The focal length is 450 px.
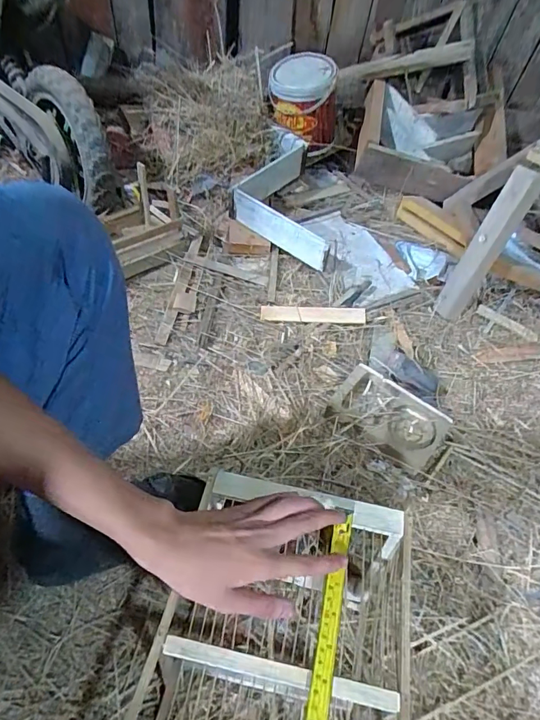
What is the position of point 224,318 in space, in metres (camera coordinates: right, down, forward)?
(-0.098, -0.088, 0.961)

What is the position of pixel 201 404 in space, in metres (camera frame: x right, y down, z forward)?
(-0.123, 0.080, 0.812)

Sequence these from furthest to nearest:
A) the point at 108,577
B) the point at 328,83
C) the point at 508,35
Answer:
the point at 508,35 → the point at 328,83 → the point at 108,577

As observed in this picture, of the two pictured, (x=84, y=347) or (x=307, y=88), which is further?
(x=307, y=88)

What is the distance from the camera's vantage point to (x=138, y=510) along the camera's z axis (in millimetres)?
368

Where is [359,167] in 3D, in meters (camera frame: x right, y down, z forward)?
(0.248, -0.533, 1.249)

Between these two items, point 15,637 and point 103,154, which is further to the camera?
point 103,154

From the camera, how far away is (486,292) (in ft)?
3.409

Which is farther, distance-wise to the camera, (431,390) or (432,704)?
(431,390)

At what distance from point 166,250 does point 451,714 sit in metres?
0.955

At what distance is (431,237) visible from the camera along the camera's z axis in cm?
115.3

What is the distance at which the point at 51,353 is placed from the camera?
1.316ft

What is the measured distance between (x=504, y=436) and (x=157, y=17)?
1553 mm

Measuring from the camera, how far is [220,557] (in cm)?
38.2

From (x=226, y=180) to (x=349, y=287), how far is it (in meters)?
0.469

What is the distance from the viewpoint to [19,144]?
1.078m

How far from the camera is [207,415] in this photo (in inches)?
31.54

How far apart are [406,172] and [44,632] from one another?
1.258 meters

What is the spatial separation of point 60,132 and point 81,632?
1.002 metres

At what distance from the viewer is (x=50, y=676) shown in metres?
0.534

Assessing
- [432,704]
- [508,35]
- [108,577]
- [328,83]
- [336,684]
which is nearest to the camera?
[336,684]

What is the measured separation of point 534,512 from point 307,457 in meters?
0.376

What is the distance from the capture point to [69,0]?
4.308 ft
